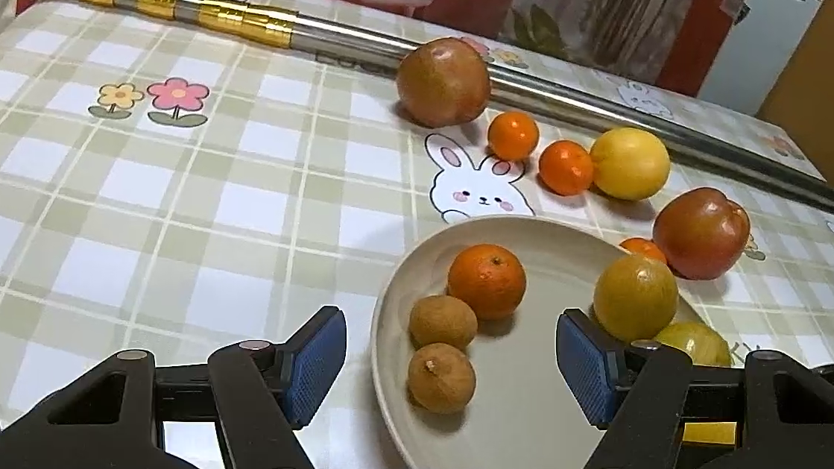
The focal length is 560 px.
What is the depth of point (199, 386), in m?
0.088
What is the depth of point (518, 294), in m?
0.262
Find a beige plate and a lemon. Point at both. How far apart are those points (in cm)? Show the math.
Beige plate: pixel (522, 419), depth: about 23.3 cm
Lemon: pixel (630, 159), depth: about 38.4 cm
Offset across the image: about 15.6 cm
Depth offset = 38.4 - 23.3 = 15.1 cm
Total distance = sqrt(offset across the image^2 + depth offset^2) = sqrt(15.6^2 + 15.1^2) = 21.7 cm
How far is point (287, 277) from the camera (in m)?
0.258
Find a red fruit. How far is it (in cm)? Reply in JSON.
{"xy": [700, 230], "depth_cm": 33.7}
